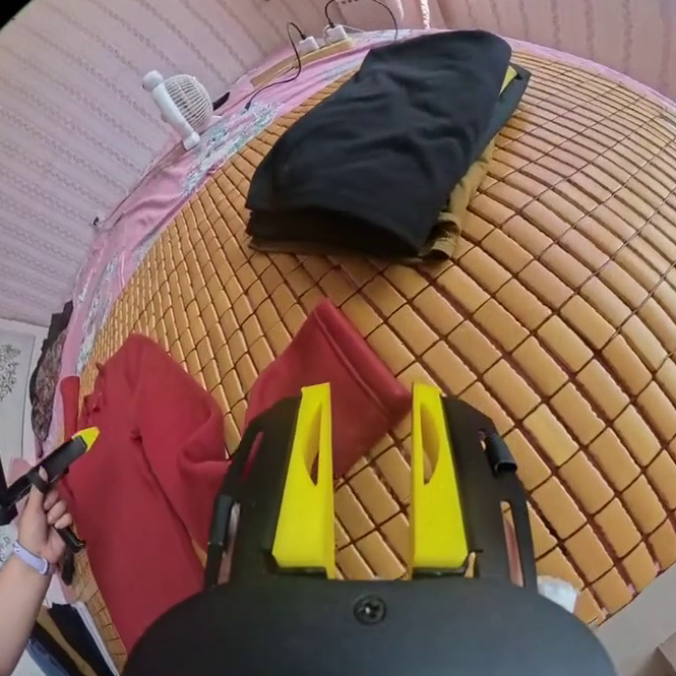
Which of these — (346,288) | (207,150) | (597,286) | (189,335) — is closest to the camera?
(597,286)

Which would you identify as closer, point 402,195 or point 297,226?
point 402,195

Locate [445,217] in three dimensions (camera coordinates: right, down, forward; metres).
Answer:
(0.076, -0.090, 0.191)

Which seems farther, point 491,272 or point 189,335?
point 189,335

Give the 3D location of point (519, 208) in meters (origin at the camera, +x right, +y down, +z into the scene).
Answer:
(0.139, -0.109, 0.188)

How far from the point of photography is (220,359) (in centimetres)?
29.3

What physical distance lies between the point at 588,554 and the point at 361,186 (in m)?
0.29

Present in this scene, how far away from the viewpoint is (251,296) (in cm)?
30.1

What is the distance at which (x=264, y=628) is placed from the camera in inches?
1.32

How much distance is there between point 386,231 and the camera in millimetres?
182

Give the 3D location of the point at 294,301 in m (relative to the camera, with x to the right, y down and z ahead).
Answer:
(-0.041, -0.034, 0.264)

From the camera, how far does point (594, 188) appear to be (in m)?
0.16

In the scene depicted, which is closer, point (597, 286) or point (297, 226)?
point (597, 286)

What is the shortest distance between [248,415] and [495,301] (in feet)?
0.71

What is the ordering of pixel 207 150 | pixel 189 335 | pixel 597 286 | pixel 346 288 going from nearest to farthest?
pixel 597 286 → pixel 346 288 → pixel 189 335 → pixel 207 150

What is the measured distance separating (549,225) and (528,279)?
0.06m

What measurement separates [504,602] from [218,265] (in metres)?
0.41

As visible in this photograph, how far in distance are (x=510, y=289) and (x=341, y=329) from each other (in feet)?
0.41

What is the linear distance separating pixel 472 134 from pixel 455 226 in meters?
0.09

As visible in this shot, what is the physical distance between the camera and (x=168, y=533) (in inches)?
9.80

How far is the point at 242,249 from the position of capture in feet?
1.13

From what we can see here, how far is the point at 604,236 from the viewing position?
0.15m

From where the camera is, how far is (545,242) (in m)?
0.17
